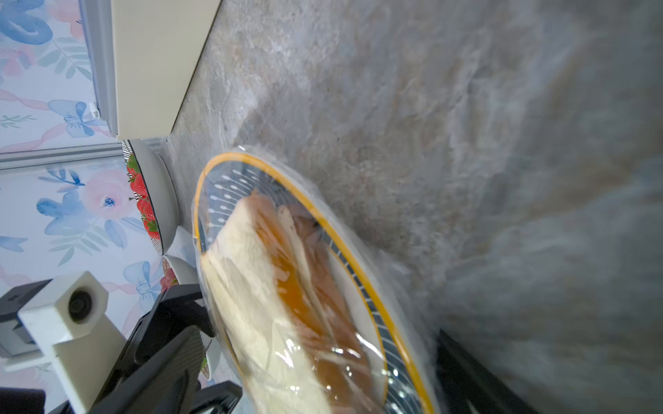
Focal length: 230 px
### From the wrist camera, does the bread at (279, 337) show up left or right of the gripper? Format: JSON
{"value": "left"}

